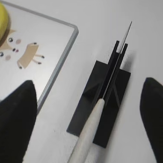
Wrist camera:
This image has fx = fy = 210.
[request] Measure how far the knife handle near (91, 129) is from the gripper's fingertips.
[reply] 6.2 inches.
